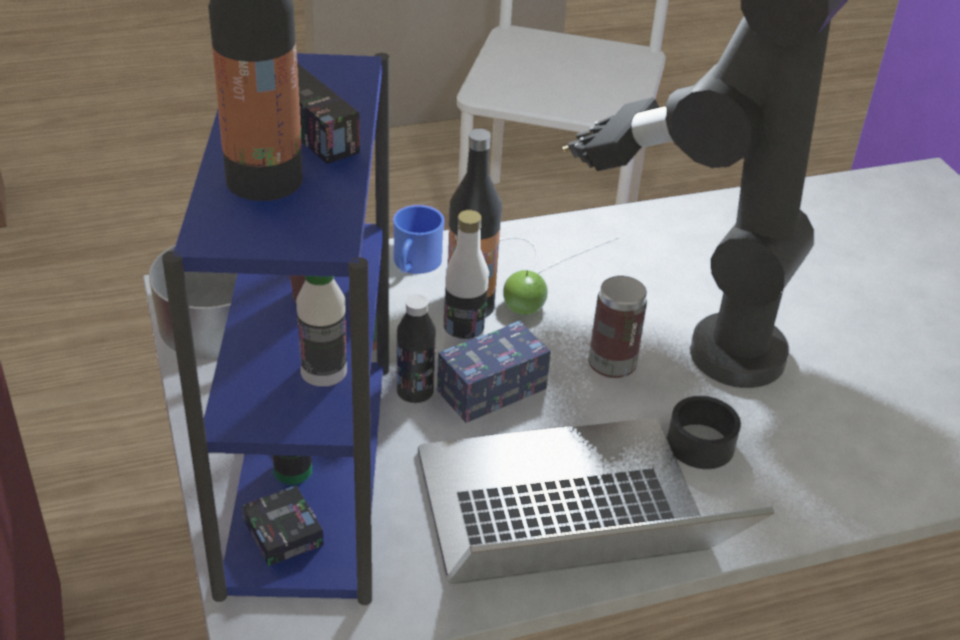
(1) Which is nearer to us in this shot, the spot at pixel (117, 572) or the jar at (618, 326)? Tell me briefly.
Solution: The jar at (618, 326) is closest.
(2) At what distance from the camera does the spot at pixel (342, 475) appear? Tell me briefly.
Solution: Maybe 1.57 m.
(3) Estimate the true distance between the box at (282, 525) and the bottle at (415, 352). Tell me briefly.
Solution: It's about 0.31 m.
